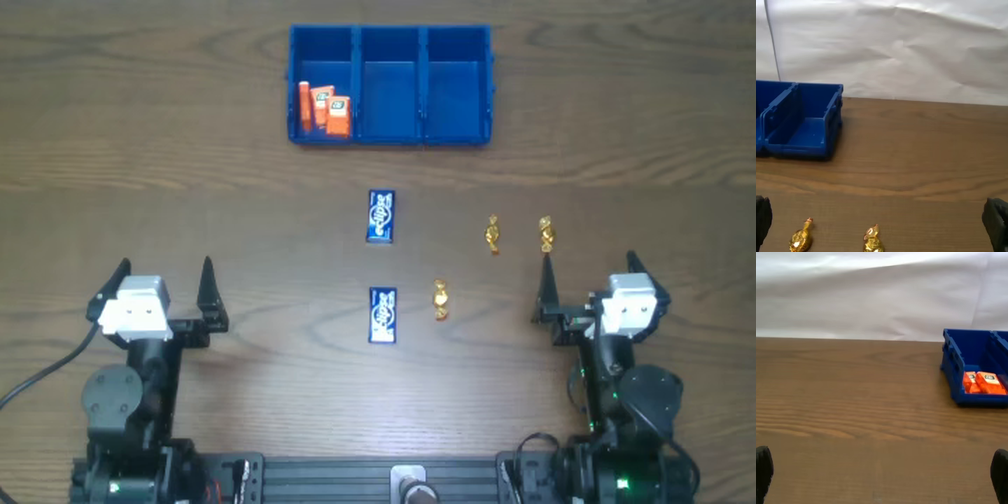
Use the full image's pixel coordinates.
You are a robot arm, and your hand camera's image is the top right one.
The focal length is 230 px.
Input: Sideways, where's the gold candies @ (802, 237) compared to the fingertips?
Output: left: 0.086 metres
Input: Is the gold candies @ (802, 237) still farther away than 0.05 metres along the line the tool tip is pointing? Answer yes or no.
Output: yes
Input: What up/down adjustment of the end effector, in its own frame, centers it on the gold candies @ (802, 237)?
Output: down: 0.150 metres
